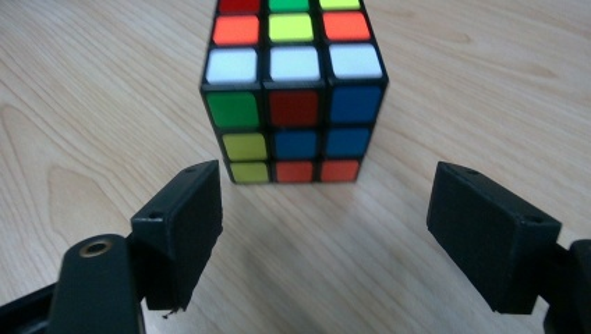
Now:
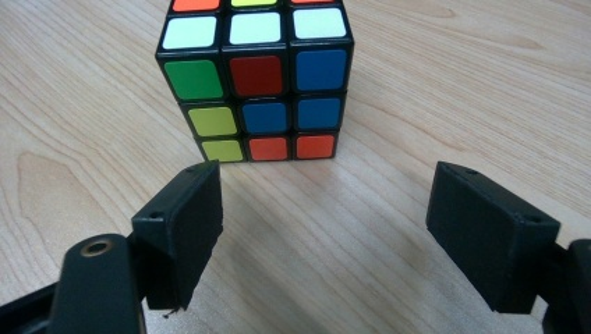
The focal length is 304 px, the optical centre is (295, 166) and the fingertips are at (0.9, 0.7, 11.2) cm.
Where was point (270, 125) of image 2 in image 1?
[299, 152]
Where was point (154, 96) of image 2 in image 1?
[179, 114]
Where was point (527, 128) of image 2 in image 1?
[542, 157]
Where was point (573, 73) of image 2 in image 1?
[586, 102]
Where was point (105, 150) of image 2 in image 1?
[132, 166]
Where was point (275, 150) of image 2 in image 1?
[300, 173]
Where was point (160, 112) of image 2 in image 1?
[185, 129]
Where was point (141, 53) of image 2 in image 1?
[165, 69]
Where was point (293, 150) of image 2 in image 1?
[317, 174]
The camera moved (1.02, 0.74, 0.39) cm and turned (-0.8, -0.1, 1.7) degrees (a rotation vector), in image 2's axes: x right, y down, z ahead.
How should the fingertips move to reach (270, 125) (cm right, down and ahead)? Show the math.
Match in image 1: (299, 152)
Lens distortion: small
Without the rotation = (299, 152) rotated by (0.8, 0.1, -1.7) degrees = (299, 148)
Shift in x = 299 - 270 = 29 px
Pixels from centre = 299 - 295 = 4 px
Depth = (focal length * move right - pixels from centre * move ahead) / shift = (304 * 1.02 - 4 * 0.39) / 29 = (310.08 - 1.56) / 29 = 308.52 / 29 = 10.6 cm
Right of the camera = (x - centre x) * depth / focal length = (270 - 295) * 10.6 / 304 = -0.9 cm
Down from the camera = (y - centre y) * depth / focal length = (125 - 166) * 10.6 / 304 = -1.4 cm
Offset = (right, down, depth) - fingertips = (-0.9, -1.4, 10.6) - (0.9, 0.7, 11.2) = (-1.8, -2.1, -0.6) cm
Is that point where the fingertips would close? no
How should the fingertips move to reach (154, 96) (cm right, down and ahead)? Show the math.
Match in image 1: (179, 114)
Lens distortion: small
Without the rotation = (179, 114) rotated by (0.8, 0.1, -1.7) degrees = (178, 113)
Shift in x = 178 - 154 = 24 px
Pixels from centre = 178 - 295 = -117 px
Depth = (focal length * move right - pixels from centre * move ahead) / shift = (304 * 1.02 - (-117) * 0.39) / 24 = (310.08 - (-45.63)) / 24 = 355.71 / 24 = 14.8 cm
Right of the camera = (x - centre x) * depth / focal length = (154 - 295) * 14.8 / 304 = -6.9 cm
Down from the camera = (y - centre y) * depth / focal length = (96 - 166) * 14.8 / 304 = -3.4 cm
Offset = (right, down, depth) - fingertips = (-6.9, -3.4, 14.8) - (0.9, 0.7, 11.2) = (-7.8, -4.1, 3.6) cm
Is that point where the fingertips would close? no
